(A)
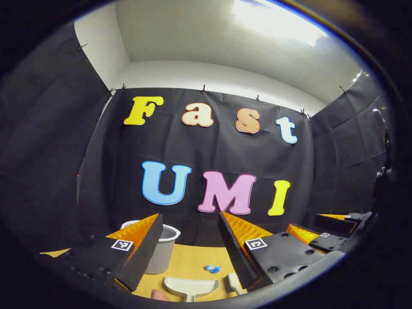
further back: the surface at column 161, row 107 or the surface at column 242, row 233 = the surface at column 161, row 107
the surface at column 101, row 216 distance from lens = 72.4 centimeters
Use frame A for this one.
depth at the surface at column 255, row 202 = 85.5 centimeters
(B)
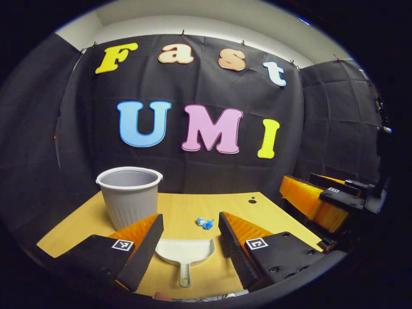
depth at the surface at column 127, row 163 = 75.6 centimeters
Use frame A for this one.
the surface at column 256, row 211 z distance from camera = 83.9 centimeters
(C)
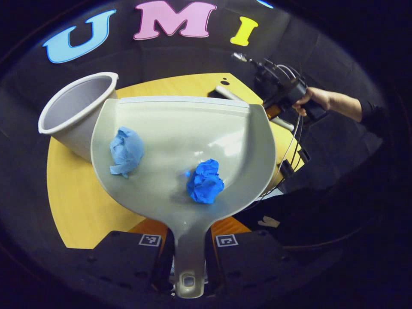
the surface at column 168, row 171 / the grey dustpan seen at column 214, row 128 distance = 7.6 centimeters
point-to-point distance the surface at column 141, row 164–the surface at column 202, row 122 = 8.8 centimeters
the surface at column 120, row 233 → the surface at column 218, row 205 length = 9.1 centimeters
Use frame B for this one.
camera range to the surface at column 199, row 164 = 84.3 centimeters
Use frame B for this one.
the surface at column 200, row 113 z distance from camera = 77.5 centimeters
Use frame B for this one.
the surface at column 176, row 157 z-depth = 80.7 centimeters
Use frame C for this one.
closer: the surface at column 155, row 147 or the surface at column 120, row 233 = the surface at column 120, row 233
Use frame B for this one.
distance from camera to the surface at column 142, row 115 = 71.8 centimeters
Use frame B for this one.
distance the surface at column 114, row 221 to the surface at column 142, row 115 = 65.2 centimeters
